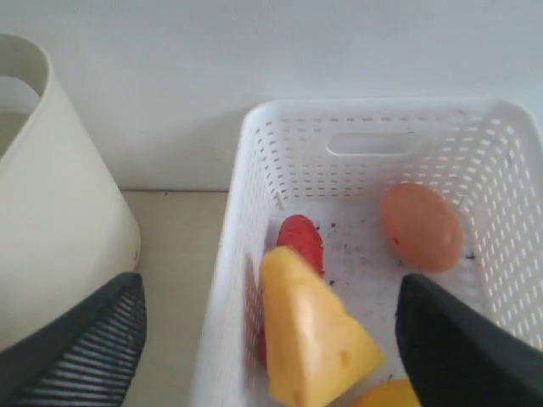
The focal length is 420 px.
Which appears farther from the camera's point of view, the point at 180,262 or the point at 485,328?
the point at 180,262

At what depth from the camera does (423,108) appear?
22.2 centimetres

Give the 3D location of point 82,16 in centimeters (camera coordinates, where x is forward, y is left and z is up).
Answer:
(20.1, 8.9, 8.1)

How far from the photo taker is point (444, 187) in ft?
0.876

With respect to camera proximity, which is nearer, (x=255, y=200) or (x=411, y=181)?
(x=255, y=200)

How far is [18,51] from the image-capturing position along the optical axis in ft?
0.679

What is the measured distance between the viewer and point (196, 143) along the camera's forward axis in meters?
0.270

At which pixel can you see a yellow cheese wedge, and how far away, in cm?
(314,331), 18.2 cm

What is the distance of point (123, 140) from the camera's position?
275 mm

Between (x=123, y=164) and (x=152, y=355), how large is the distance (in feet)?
0.426

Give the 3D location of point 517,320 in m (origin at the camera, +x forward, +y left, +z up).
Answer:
(0.205, -0.120, -0.065)

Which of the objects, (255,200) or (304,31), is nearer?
(304,31)

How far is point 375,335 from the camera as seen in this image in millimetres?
236

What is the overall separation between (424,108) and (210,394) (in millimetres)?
170

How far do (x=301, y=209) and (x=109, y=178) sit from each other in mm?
126

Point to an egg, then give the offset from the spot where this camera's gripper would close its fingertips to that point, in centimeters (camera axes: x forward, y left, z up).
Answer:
(421, 226), offset (11.8, -8.5, 1.1)

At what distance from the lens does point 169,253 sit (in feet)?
0.941

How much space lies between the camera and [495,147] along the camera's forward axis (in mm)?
225

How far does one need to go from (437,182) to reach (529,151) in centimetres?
6.7
